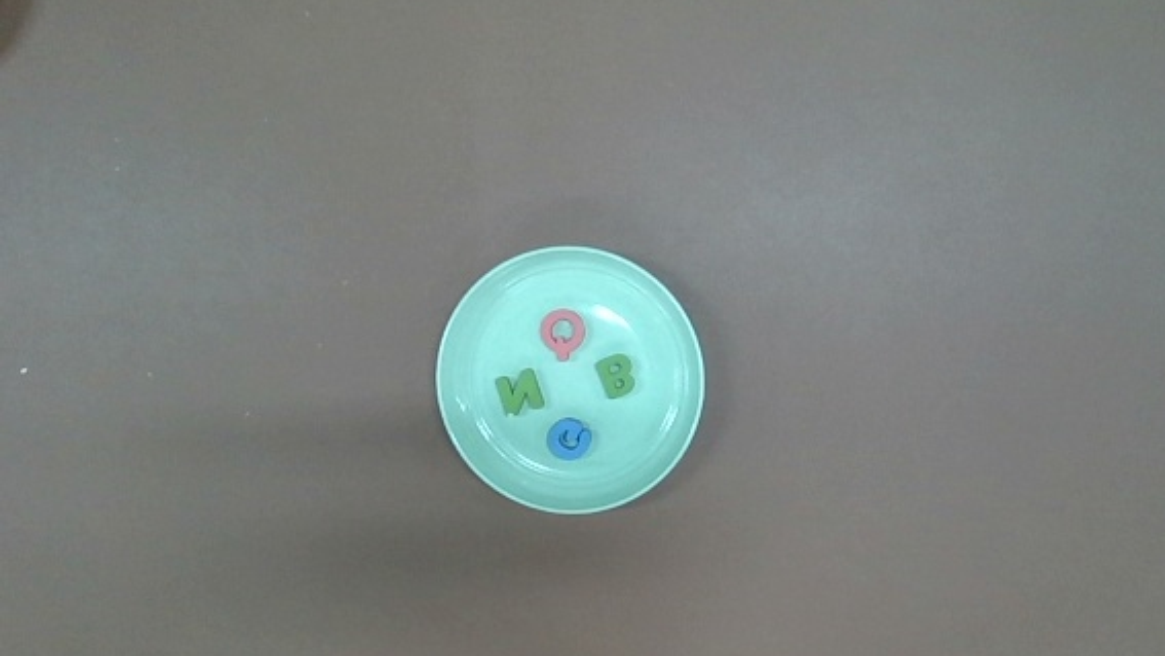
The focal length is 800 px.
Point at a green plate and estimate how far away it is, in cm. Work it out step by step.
Position in the image: (568, 377)
Edge pixels: (475, 285), (665, 475)
Size in pixels = √((665 - 475)² + (475 - 285)²) = 269 px
Physical size ≈ 19.8 cm
Depth = focal length · physical size / size in pixels = 800 · 19.8 / 269 = 58.9 cm
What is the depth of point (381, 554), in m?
0.638
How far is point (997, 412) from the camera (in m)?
0.611
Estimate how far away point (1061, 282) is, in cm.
59.4
